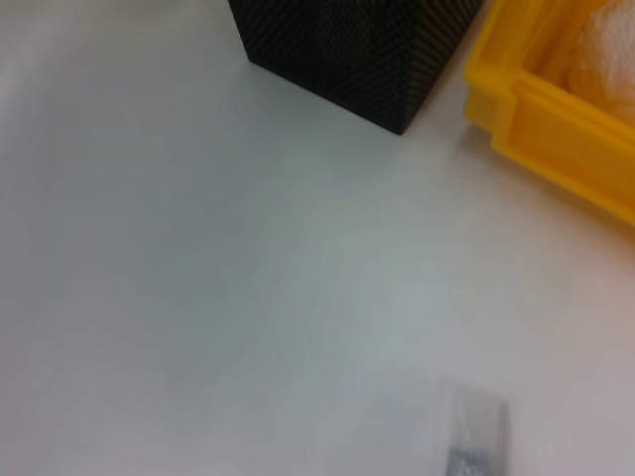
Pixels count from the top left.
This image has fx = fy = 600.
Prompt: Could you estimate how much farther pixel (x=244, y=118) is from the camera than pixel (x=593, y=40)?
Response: ~4.6 cm

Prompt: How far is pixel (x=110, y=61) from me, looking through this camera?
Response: ~25.0 cm

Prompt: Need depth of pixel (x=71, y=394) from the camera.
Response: ~21.4 cm

